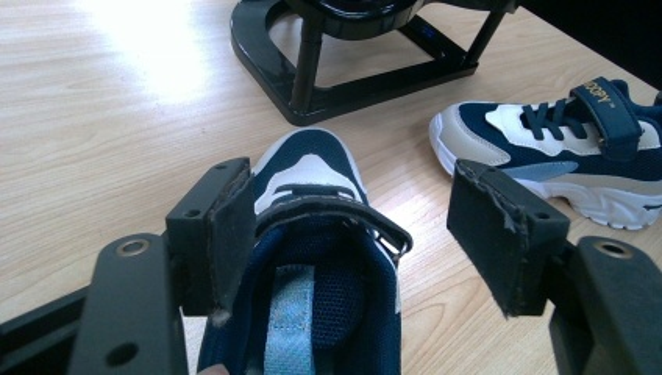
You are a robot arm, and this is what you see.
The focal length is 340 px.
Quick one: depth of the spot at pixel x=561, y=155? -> 25.6 cm
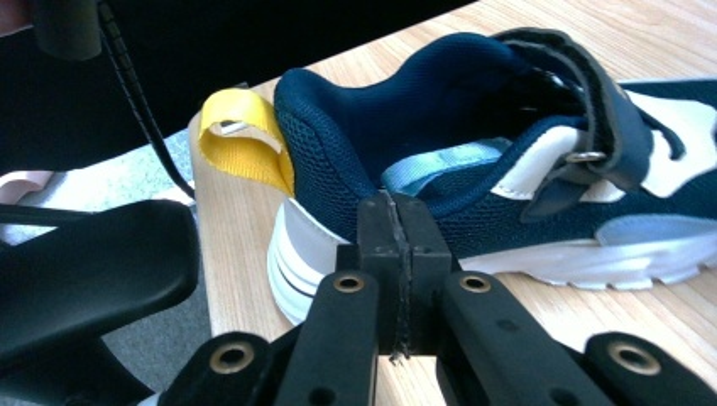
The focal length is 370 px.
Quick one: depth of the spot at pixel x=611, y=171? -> 8.7 cm
